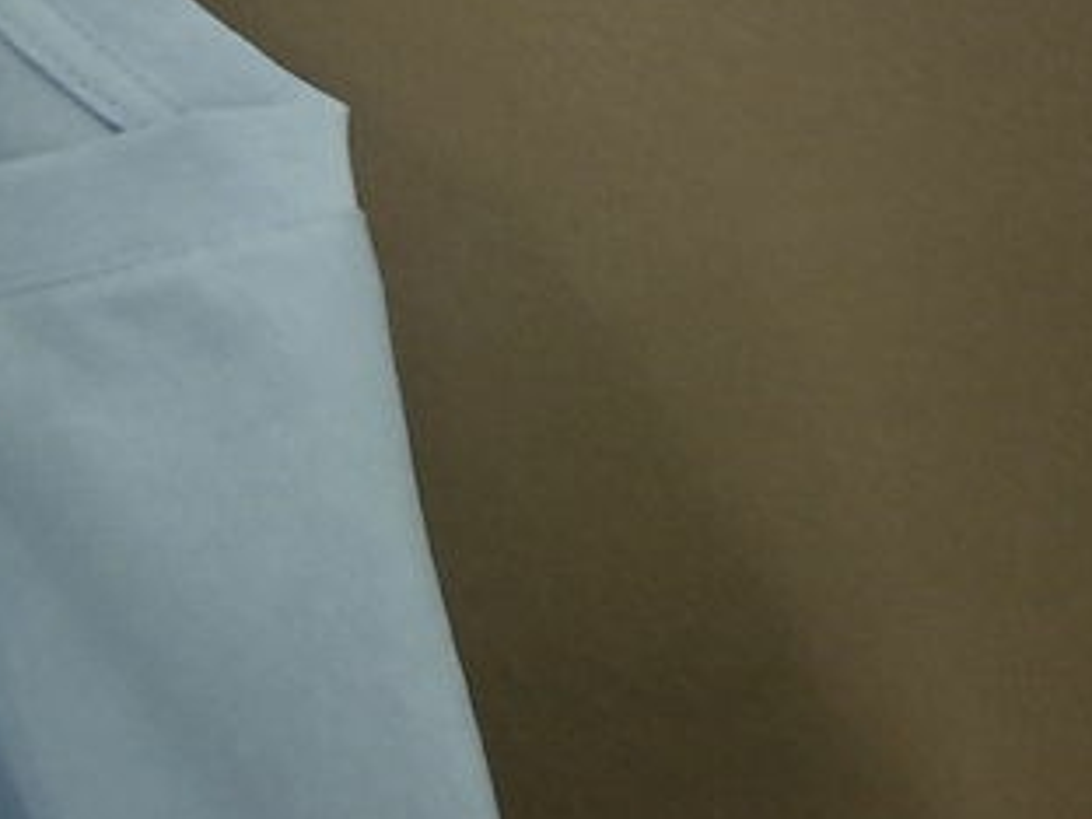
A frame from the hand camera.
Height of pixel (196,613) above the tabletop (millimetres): 22
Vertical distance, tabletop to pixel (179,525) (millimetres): 21
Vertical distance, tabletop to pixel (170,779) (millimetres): 18
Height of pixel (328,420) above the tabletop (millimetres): 26
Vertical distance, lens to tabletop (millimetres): 223
